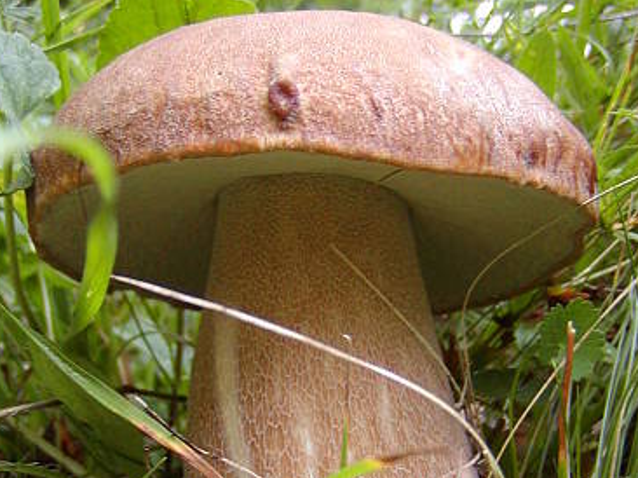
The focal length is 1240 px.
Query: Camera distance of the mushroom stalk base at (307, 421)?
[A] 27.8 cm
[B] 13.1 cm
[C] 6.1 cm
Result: [A]
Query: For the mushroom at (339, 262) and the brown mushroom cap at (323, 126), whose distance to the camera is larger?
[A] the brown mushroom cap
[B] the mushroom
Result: [B]
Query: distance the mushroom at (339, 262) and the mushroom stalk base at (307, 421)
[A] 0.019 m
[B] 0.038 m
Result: [B]
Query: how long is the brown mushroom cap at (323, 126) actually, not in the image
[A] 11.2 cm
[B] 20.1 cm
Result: [A]
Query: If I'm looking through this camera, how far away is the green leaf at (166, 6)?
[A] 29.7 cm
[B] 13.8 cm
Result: [A]
